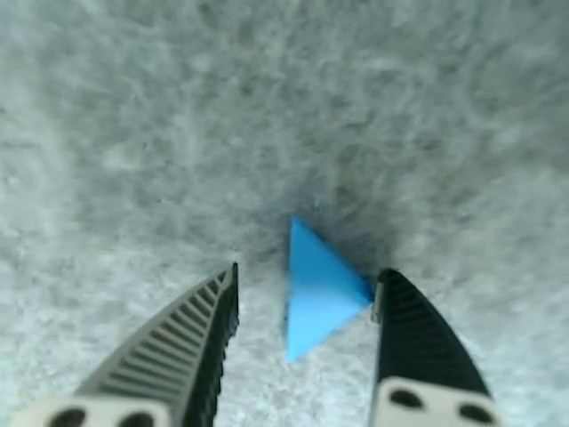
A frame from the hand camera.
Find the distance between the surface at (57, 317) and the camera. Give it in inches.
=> 4.8 inches
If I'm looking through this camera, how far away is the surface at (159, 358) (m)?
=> 0.086 metres
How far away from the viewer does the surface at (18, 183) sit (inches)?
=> 4.3 inches
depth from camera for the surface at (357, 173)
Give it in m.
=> 0.106 metres
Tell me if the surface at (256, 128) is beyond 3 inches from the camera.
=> Yes
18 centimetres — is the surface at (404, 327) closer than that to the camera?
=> Yes
